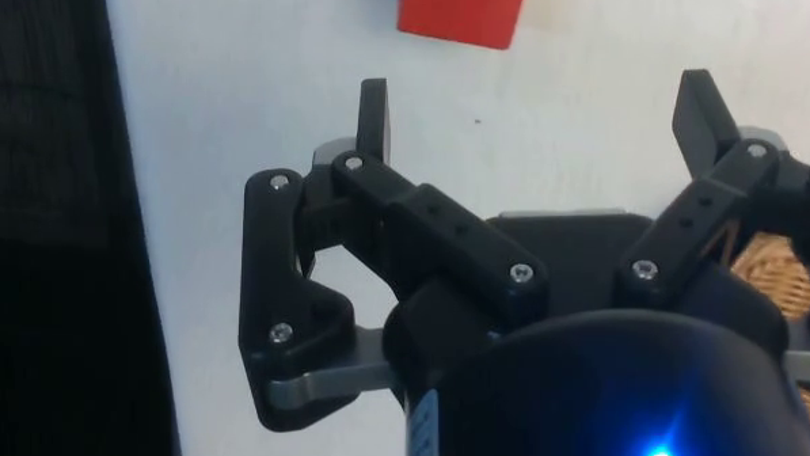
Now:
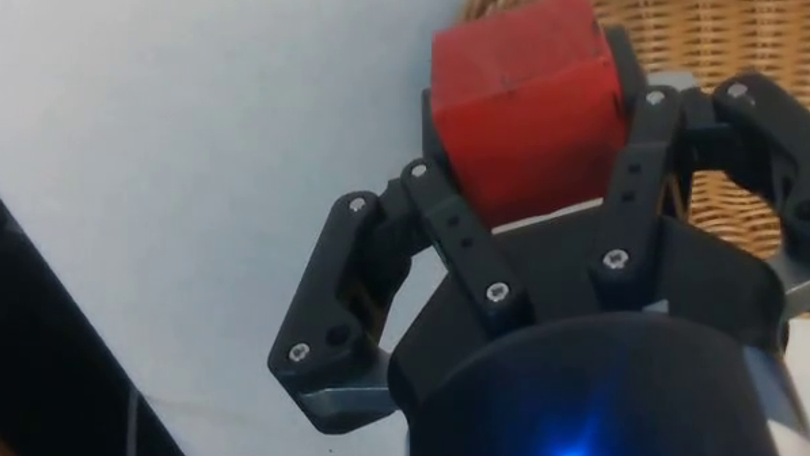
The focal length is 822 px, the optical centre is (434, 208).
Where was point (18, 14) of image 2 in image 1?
[286, 146]
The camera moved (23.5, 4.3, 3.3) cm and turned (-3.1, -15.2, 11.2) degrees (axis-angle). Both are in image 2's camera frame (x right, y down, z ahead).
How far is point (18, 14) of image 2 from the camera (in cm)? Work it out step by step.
Match in image 1: (286, 146)
Lens distortion: small
Corrected for the turn = (286, 146) rotated by (3.1, 15.2, -11.2) degrees = (491, 111)
Shift in x = 491 − 18 = 473 px
Pixels from centre = 491 − 434 = 57 px
Depth = (focal length × move right − pixels from centre × move ahead) ÷ shift = (822 × 23.5 − 57 × 3.3) ÷ 473 = (19317 − 188.1) ÷ 473 = 19128.9 ÷ 473 = 40.4 cm
